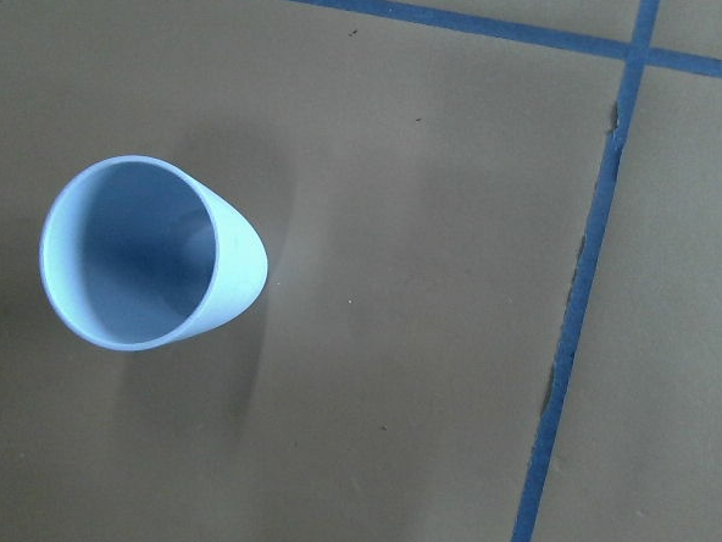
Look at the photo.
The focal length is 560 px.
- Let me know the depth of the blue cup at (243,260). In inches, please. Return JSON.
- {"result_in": 10.5}
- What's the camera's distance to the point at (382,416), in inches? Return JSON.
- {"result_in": 12.5}
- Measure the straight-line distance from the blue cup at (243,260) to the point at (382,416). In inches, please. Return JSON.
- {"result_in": 4.8}
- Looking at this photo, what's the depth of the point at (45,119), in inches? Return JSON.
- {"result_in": 13.9}
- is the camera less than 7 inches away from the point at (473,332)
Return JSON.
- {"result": false}
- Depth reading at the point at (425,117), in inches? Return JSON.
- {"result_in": 12.7}
